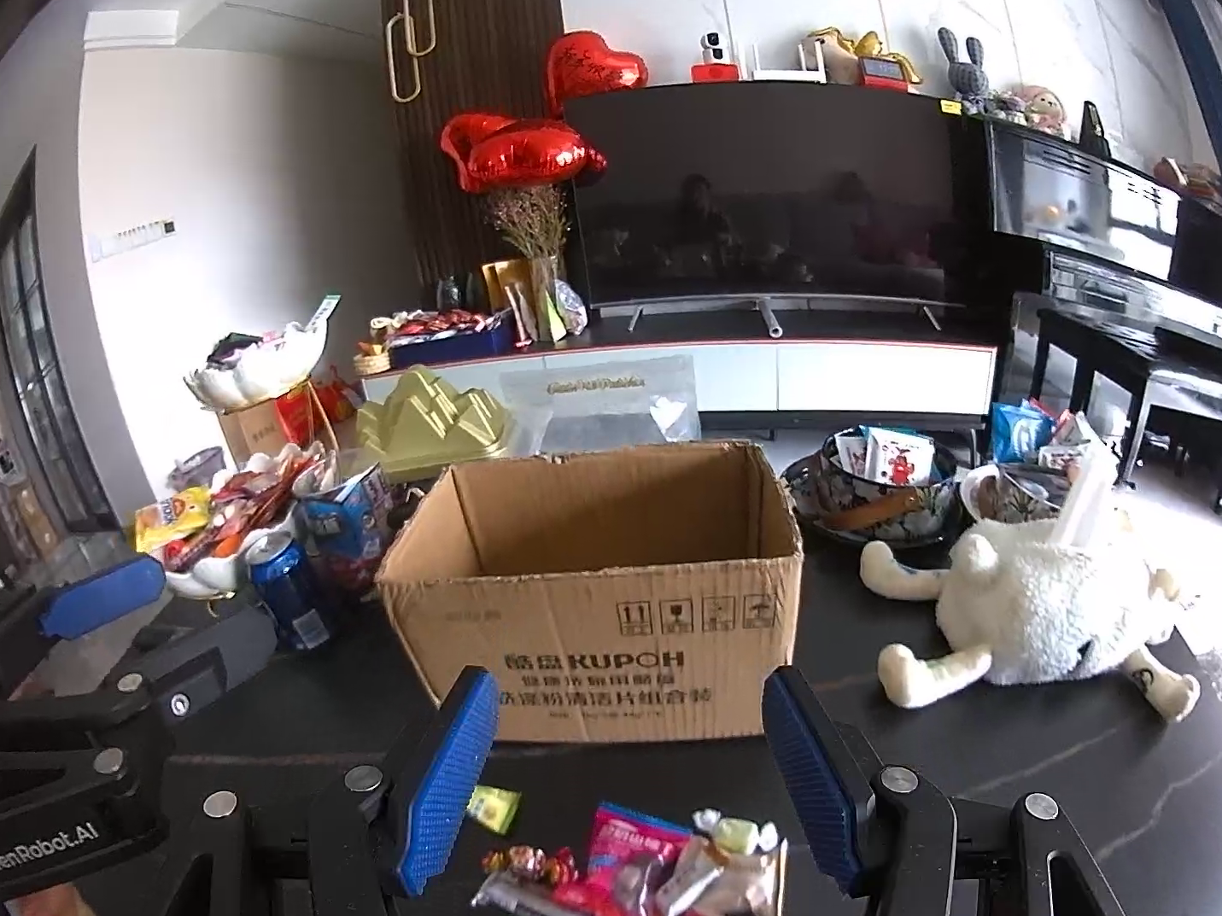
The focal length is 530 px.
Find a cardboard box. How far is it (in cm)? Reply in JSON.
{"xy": [624, 590], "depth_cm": 25.7}
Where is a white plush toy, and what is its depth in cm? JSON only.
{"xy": [1028, 609], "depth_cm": 28.1}
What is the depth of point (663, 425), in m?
0.516
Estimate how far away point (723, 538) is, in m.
0.405
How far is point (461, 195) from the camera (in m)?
1.437
